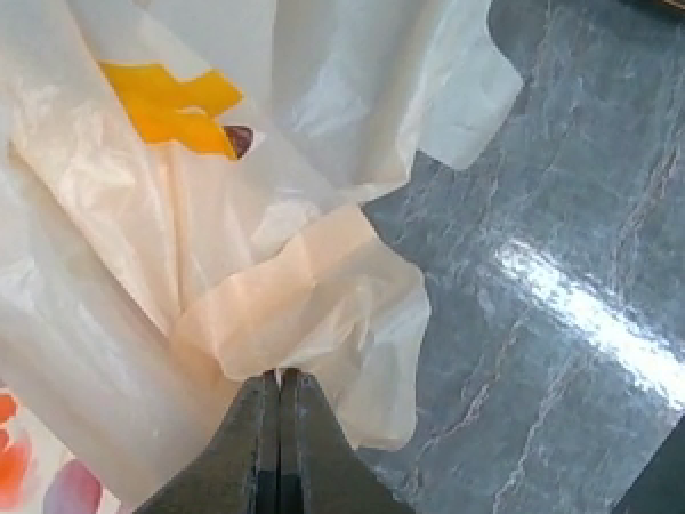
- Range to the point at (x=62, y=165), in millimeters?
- Roughly 163 mm.
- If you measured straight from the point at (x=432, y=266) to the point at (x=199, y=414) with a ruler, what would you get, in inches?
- Somewhere around 8.2 in.
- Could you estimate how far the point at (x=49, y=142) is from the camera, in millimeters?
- Approximately 164 mm.
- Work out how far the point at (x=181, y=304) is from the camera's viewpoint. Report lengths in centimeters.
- The depth is 16.0 cm.
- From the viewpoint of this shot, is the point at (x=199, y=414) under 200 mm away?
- yes
